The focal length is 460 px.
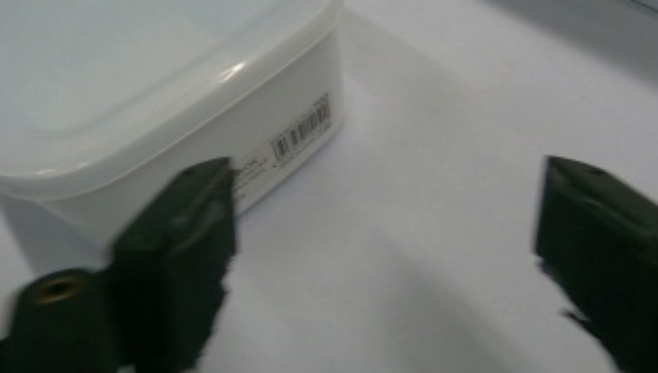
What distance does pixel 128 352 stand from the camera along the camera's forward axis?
0.237ft

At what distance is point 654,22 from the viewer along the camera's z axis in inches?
7.57

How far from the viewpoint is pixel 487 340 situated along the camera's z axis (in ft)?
0.448

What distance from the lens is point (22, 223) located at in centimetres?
18.3

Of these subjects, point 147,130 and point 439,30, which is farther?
point 439,30

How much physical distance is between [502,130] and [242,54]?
102mm

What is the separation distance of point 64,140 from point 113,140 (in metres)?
0.013

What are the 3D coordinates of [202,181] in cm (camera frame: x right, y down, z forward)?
(-2.4, -0.1, 8.9)

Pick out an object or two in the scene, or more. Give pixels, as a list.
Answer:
- container (128, 56)

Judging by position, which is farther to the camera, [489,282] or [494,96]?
[494,96]

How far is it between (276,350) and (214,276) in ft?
0.228

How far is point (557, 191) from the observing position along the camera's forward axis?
85 millimetres

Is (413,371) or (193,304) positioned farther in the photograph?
(413,371)

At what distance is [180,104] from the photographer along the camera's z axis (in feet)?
0.420

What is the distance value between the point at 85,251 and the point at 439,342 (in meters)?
0.129

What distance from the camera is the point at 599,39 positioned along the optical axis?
0.629ft

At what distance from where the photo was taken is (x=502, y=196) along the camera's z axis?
16.0cm

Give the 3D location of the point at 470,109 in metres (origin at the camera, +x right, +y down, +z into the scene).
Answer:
(0.057, -0.031, 0.182)
